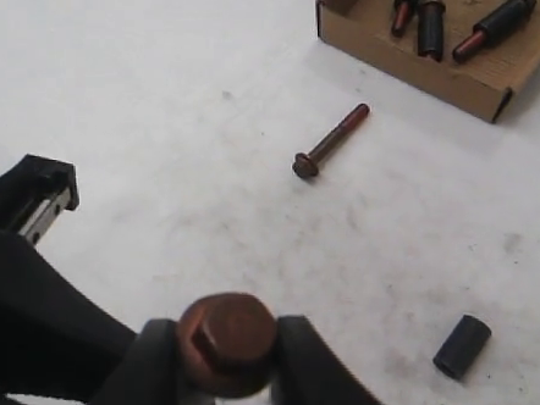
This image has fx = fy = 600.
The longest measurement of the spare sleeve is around 3.7 cm.
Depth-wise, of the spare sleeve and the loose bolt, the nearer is the spare sleeve.
